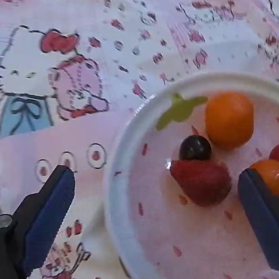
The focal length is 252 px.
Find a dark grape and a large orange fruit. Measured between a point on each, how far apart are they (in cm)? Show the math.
Dark grape: at (194, 148), depth ≈ 18.1 cm
Large orange fruit: at (229, 120), depth ≈ 17.7 cm
Gap in the image plane ≈ 3.3 cm
Depth gap = 18.1 − 17.7 = 0.4 cm
Straight-line distance = √(gap in the image plane² + depth gap²) = √(3.3² + 0.4²) = 3.3 cm
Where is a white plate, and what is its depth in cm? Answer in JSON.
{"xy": [127, 234], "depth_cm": 14.2}
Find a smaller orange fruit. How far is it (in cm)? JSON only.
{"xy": [276, 178], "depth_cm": 15.0}
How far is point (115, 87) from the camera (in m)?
0.207
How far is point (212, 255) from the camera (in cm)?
15.2
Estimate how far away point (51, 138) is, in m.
0.181
